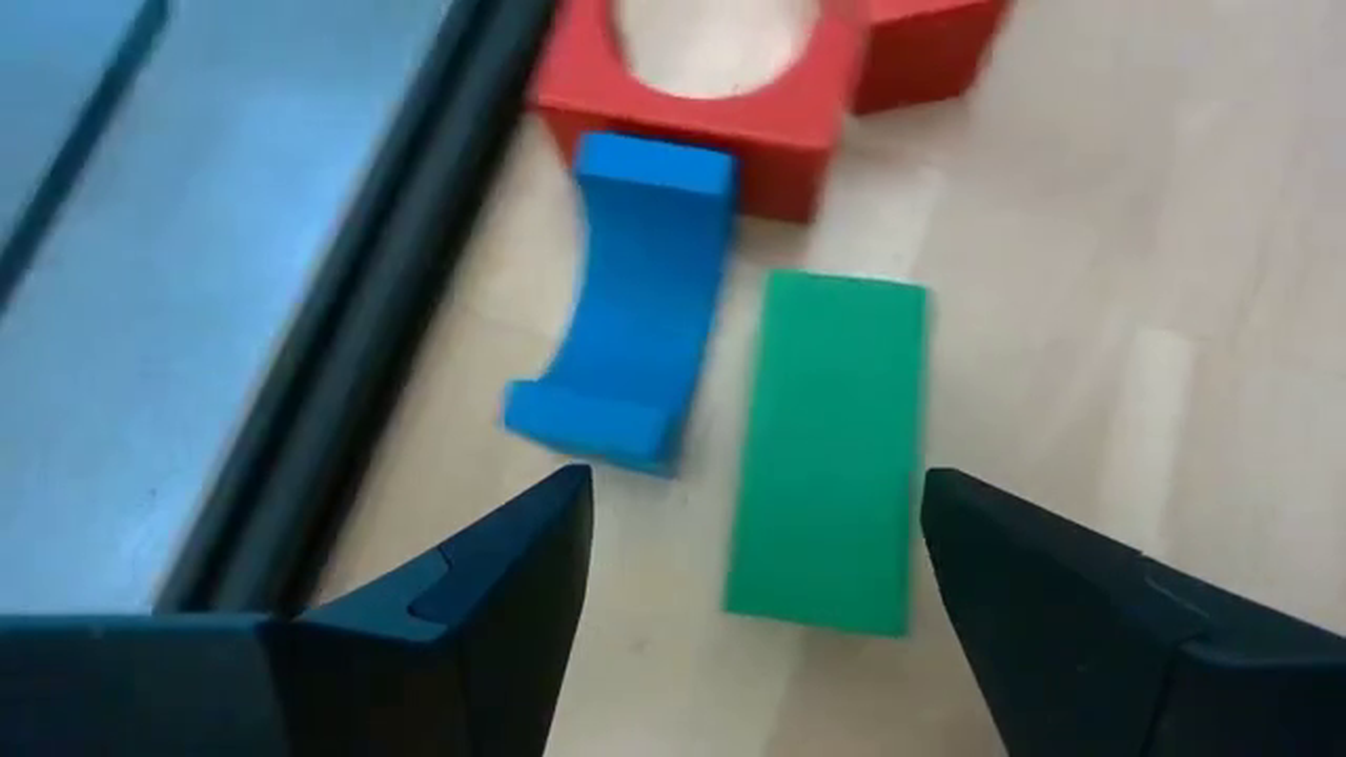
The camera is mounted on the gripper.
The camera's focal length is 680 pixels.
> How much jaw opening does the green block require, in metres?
0.026
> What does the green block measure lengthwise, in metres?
0.054
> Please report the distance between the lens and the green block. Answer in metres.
0.101
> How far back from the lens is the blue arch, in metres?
0.112
